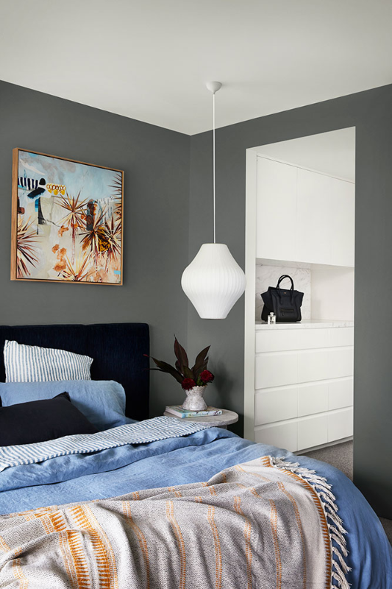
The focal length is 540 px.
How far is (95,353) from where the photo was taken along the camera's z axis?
3.59 meters

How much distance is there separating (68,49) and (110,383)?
186cm

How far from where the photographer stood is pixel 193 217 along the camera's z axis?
4309 mm

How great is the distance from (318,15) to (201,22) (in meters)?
0.53

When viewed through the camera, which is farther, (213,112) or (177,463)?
(213,112)

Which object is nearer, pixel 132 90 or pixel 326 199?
pixel 132 90

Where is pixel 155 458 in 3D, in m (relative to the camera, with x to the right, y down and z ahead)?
(-0.18, 0.72, 2.37)

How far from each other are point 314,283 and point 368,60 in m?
2.88

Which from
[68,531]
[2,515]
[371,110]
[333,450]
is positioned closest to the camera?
[68,531]

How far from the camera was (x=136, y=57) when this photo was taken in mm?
2904

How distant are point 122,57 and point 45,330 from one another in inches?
65.6

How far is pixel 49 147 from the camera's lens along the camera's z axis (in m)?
3.48

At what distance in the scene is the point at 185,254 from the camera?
4301mm

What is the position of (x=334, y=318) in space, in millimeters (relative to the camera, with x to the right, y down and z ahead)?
(1386, 240, 5410)

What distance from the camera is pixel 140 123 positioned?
3994 millimetres

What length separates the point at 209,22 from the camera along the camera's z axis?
2516 millimetres

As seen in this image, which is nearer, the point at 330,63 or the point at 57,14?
the point at 57,14

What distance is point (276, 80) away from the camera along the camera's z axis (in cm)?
321

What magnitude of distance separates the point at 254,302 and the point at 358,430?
1.19 m

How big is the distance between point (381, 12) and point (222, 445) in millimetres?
2103

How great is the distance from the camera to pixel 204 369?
3.87 m

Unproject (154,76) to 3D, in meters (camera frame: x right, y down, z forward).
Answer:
(-0.24, -1.27, 3.15)

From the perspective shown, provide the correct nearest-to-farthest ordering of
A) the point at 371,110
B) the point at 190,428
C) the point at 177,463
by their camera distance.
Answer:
the point at 177,463 < the point at 190,428 < the point at 371,110
